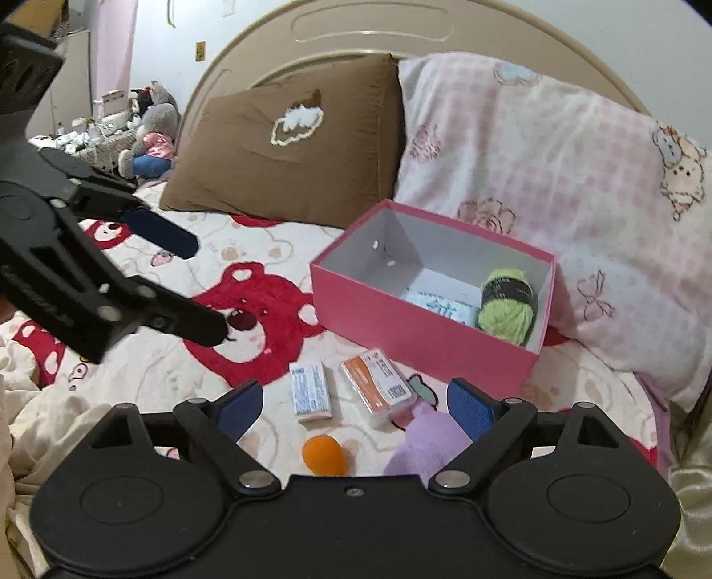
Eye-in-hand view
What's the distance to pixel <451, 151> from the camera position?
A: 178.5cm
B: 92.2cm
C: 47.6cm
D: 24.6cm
C
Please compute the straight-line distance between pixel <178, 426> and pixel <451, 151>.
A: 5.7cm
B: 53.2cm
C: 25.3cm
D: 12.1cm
B
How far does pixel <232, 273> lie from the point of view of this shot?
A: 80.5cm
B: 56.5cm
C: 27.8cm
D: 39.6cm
B
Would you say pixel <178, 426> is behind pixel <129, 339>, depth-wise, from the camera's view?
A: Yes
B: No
B
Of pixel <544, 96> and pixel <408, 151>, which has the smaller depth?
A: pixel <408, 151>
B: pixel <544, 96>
B
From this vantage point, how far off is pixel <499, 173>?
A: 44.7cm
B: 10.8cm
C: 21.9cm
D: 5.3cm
A
